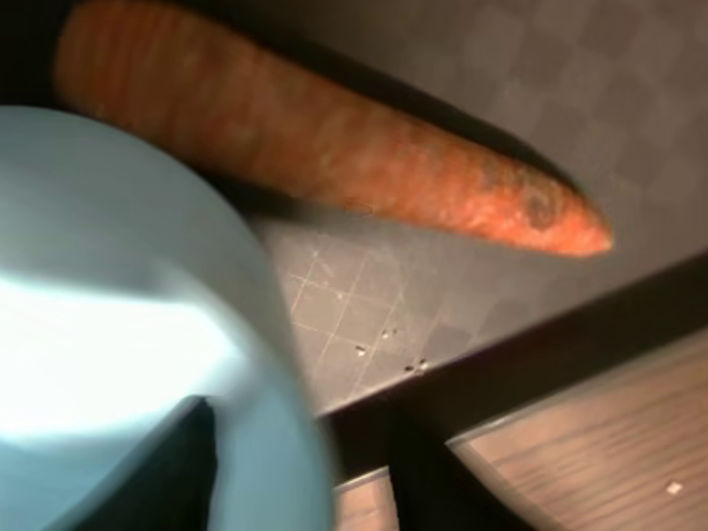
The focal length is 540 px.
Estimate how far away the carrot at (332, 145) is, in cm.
11.3
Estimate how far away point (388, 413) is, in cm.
15.1
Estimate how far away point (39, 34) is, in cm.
11.3
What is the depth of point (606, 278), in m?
0.15
